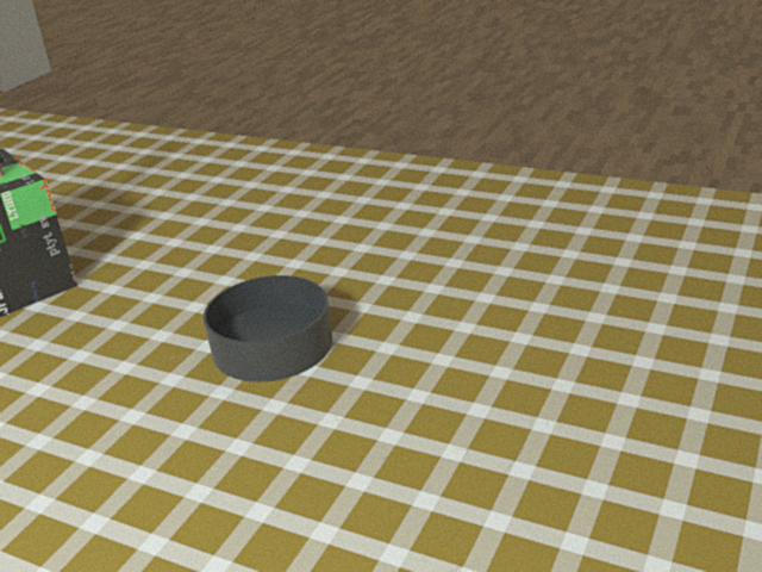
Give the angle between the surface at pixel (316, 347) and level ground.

89 deg

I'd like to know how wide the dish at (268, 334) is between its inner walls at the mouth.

6.3 centimetres

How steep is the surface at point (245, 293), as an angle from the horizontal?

89 deg

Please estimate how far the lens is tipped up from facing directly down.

59 deg

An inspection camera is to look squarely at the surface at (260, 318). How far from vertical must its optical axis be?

0 deg

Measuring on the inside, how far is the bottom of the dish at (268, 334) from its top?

1.8 centimetres

